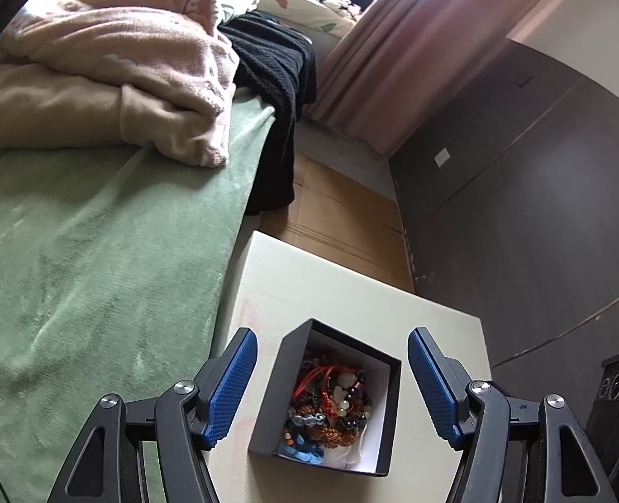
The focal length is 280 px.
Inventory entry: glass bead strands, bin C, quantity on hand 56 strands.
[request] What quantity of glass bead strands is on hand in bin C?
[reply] 56 strands
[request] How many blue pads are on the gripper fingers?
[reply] Two
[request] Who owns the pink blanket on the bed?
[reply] The photo can't tell me that.
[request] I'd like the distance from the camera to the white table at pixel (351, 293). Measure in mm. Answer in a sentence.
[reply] Its depth is about 334 mm.
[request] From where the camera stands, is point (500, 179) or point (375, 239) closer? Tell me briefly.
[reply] Point (500, 179), by the look of it.
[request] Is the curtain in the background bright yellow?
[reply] No, the curtain is a pinkish colour.
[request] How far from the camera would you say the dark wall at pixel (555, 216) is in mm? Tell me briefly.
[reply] Approximately 602 mm.
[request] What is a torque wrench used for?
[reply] It is used to tighten a bolt or nut to a set torque.
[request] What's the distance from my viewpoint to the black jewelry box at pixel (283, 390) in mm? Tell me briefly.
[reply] Around 185 mm.
